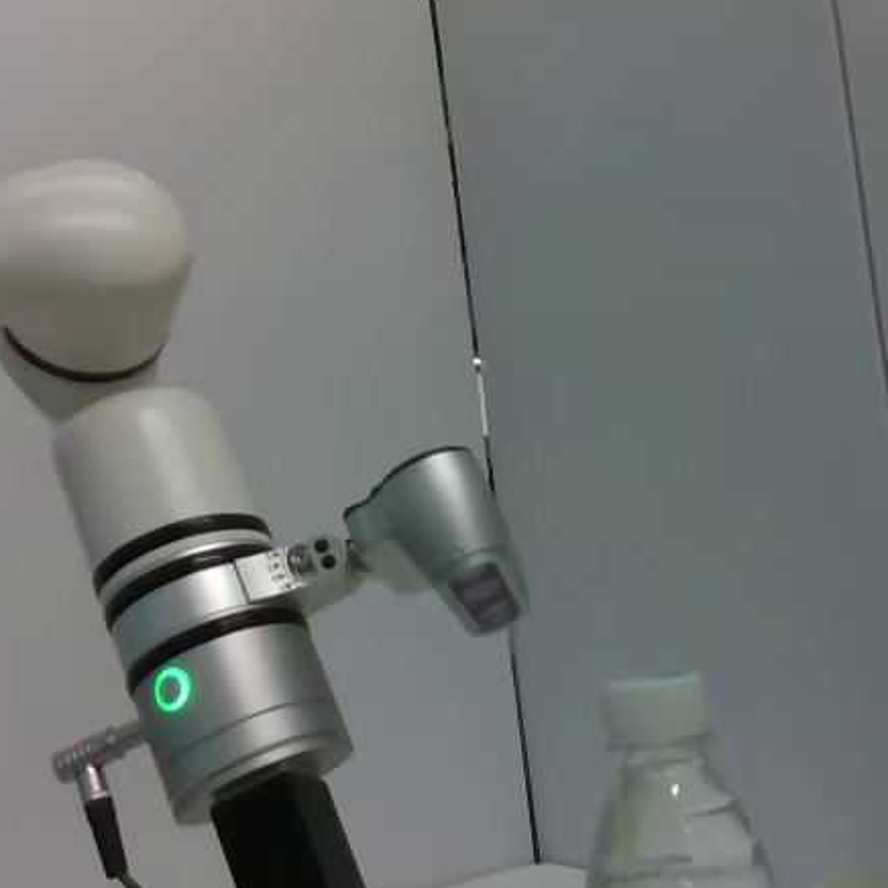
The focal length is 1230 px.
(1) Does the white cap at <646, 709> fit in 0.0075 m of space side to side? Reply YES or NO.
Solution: NO.
